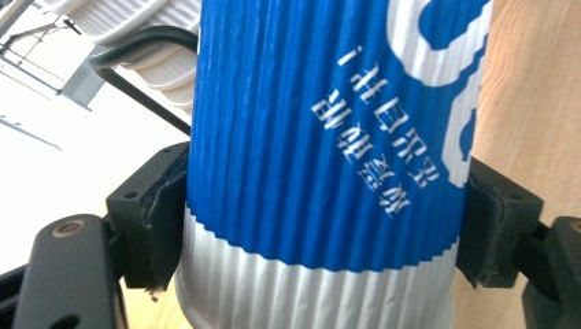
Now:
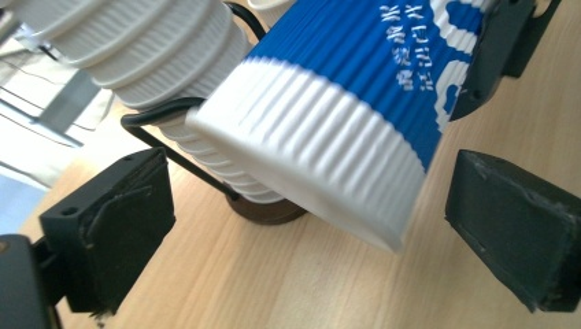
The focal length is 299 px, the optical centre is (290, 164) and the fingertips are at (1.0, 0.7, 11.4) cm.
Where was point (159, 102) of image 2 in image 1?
[126, 33]
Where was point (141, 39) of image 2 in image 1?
out of view
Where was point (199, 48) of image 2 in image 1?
out of view
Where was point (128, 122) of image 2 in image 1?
[95, 63]
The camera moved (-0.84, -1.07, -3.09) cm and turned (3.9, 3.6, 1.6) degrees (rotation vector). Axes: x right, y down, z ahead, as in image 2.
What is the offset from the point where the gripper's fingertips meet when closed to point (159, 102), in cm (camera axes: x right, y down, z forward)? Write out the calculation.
Match in image 1: (126, 33)
Lens distortion: small
Without the rotation = (126, 33) rotated by (-3.9, -3.6, -1.6) degrees = (102, 57)
Shift in x = 102 − 159 = -57 px
Pixels from centre = 102 − 290 = -188 px
Depth = (focal length × move right − pixels from centre × move ahead) / shift = (299 × (-0.84) − (-188) × (-3.09)) / (-57) = (-251.16 − 580.92) / (-57) = -832.08 / (-57) = 14.6 cm
Right of the camera = (x − centre x) × depth / focal length = (159 − 290) × 14.6 / 299 = -6.4 cm
Down from the camera = (y − centre y) × depth / focal length = (102 − 164) × 14.6 / 299 = -3.0 cm
Offset = (right, down, depth) − fingertips = (-6.4, -3.0, 14.6) − (1.0, 0.7, 11.4) = (-7.4, -3.7, 3.2) cm
If I closed now, would that point be between the fingertips? no
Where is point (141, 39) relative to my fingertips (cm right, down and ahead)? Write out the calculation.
Match in image 1: out of view, so can't triangulate
Depth ≈ 12.3 cm
Right of the camera = (x − centre x) × depth / focal length = (141 − 290) × 12.3 / 299 = -6.1 cm
Down from the camera = (y − centre y) × depth / focal length = (39 − 164) × 12.3 / 299 = -5.1 cm
Offset = (right, down, depth) − fingertips = (-6.1, -5.1, 12.3) − (1.0, 0.7, 11.4) = (-7.1, -5.8, 0.9) cm
If I closed now, would that point be between the fingertips? no
